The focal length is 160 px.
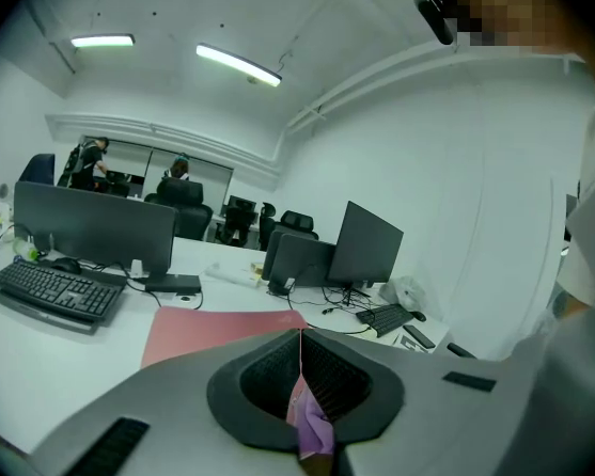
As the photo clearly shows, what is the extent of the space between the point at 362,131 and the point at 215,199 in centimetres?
300.0

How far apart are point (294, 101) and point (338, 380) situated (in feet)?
11.46

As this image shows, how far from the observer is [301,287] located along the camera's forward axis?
784 mm

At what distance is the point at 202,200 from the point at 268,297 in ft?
3.02

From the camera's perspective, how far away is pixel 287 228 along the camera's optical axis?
5.681 feet

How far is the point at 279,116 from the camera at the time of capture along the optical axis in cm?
285.2

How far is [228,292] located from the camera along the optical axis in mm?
547

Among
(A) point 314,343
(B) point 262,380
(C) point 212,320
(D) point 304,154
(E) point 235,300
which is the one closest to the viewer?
(B) point 262,380

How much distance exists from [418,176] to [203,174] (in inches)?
141.91

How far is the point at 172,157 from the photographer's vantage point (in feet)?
8.65

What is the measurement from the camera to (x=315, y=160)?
254.8 centimetres

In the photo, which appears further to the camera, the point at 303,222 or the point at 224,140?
the point at 224,140

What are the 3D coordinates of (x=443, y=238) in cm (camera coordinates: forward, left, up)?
(91.8, -104.0, 1.4)

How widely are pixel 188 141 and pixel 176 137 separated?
228mm

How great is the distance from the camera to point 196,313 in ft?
1.24

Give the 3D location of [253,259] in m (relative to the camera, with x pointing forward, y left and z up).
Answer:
(1.009, 0.281, -0.139)

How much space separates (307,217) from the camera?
171.5 cm

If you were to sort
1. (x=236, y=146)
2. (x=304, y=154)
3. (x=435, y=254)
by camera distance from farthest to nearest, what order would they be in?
(x=304, y=154)
(x=236, y=146)
(x=435, y=254)

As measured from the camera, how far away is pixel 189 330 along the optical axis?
313mm

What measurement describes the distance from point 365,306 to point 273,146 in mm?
3229

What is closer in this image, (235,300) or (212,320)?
(212,320)

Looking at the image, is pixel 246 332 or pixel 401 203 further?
pixel 401 203

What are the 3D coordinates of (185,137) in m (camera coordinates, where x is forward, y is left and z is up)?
(2.280, 1.948, 1.801)
